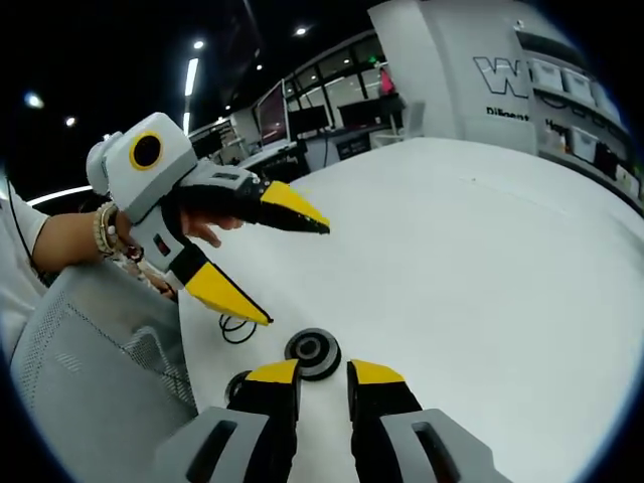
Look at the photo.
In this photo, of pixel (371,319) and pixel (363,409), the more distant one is pixel (371,319).
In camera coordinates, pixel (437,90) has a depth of 137 centimeters.
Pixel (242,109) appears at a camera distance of 414 centimeters.
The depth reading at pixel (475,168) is 42 centimeters.
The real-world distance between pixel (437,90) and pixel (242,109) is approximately 469 centimeters.
